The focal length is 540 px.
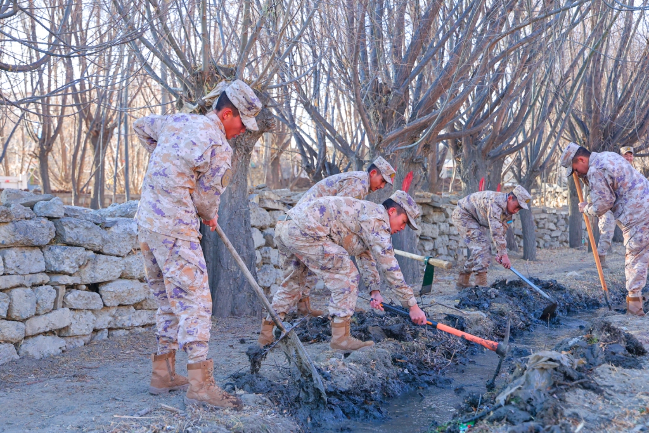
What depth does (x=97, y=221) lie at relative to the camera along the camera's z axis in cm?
564

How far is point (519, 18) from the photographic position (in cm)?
775

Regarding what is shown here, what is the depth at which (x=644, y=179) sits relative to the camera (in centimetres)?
600

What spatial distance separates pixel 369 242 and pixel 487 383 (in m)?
1.41

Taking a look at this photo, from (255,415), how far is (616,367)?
260 centimetres

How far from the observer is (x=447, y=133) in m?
9.31

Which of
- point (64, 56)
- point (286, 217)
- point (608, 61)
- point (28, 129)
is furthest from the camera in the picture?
point (608, 61)

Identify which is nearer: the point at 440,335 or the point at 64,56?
the point at 64,56

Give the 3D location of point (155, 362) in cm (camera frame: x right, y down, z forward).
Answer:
(-113, 98, 362)

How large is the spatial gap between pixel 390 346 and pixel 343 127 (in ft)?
15.1

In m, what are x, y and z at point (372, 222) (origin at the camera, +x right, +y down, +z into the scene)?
(0.40, 0.05, 4.44)

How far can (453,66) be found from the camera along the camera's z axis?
7.47 metres

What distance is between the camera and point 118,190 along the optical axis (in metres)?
19.0

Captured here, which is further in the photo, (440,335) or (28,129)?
(28,129)

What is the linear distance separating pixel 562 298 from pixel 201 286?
594 centimetres

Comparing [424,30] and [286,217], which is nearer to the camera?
[286,217]

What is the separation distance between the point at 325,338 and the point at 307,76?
150 inches

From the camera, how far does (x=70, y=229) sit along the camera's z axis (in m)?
5.27

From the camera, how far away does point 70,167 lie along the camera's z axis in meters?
17.6

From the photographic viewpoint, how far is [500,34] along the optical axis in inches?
268

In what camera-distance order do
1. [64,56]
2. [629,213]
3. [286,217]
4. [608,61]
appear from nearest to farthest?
[64,56], [286,217], [629,213], [608,61]

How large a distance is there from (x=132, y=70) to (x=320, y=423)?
5892mm

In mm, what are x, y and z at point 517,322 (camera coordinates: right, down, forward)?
(2298, 1260, 6422)
